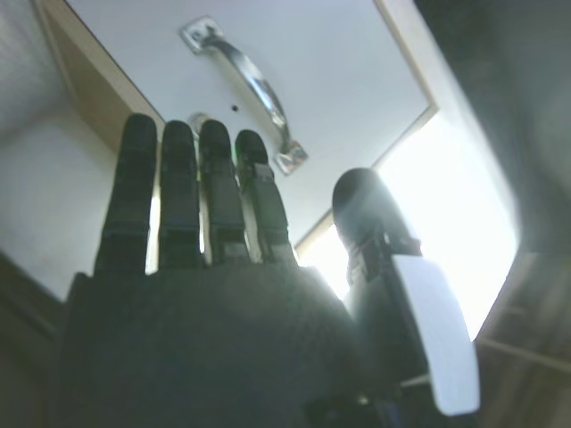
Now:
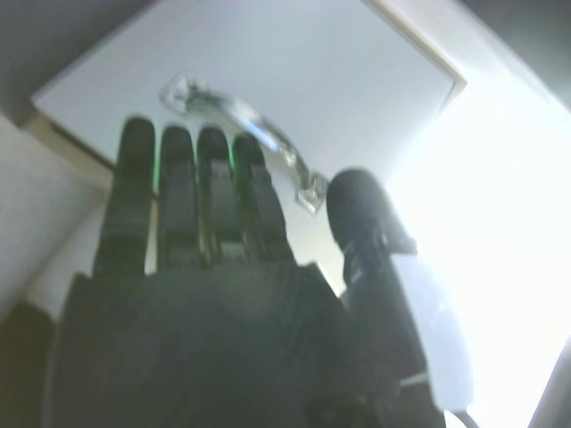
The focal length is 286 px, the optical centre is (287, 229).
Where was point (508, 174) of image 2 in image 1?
[444, 206]
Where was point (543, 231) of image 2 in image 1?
[460, 261]
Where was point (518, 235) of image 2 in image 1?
[441, 259]
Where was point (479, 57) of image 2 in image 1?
[446, 102]
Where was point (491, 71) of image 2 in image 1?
[452, 117]
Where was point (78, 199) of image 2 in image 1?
[42, 96]
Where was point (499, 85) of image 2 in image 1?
[455, 130]
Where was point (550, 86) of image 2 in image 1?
[491, 145]
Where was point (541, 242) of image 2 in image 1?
[456, 270]
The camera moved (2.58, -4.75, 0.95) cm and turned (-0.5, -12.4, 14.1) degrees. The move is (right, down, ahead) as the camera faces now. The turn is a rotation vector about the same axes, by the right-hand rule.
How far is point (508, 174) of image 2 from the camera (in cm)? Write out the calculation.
Same point in image 1: (444, 206)
Lens distortion: too large to triangulate
Depth ≈ 48.5 cm
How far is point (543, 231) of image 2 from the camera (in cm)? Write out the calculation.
Same point in image 1: (460, 261)
Lens distortion: too large to triangulate
Depth ≈ 49.8 cm
